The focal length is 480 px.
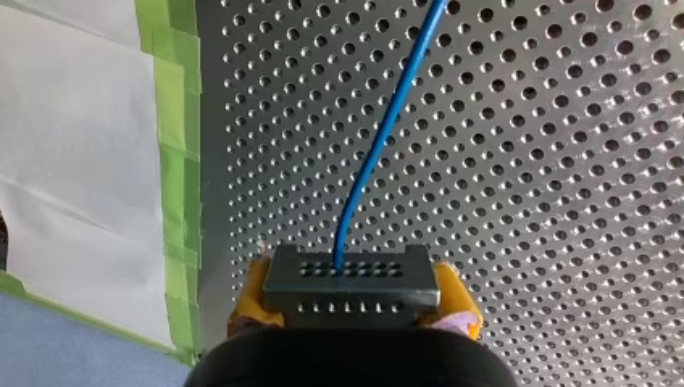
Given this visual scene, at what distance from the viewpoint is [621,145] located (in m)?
0.313

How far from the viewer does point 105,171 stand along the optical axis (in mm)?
490

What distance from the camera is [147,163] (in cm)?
45.9

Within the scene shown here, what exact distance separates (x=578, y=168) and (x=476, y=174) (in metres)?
0.067

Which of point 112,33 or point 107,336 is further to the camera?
point 107,336

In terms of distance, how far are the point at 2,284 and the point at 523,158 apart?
743 mm

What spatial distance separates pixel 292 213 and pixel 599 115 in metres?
0.252

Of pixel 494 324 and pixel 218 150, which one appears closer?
pixel 218 150

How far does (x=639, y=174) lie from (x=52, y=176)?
0.554 m

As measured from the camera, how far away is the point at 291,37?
0.337 m

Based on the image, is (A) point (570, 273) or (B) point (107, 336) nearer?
(A) point (570, 273)

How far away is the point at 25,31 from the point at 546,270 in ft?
1.551

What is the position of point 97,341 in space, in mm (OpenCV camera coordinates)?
(-363, 197, 719)

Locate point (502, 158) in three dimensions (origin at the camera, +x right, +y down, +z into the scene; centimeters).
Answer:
(11.2, -3.4, 34.2)

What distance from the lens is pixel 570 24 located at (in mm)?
280

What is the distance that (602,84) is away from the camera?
11.61 inches

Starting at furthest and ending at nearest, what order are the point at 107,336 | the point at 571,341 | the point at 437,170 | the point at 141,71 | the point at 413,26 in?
the point at 107,336 > the point at 571,341 > the point at 141,71 > the point at 437,170 > the point at 413,26

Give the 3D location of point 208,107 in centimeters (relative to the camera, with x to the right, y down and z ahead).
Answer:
(-10.9, -8.1, 39.4)

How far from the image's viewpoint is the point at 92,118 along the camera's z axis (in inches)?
17.64

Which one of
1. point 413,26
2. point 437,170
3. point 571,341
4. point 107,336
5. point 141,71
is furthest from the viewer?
point 107,336

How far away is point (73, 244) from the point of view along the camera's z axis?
0.594m

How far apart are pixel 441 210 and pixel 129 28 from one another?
0.279 metres

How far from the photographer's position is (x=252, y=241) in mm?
478
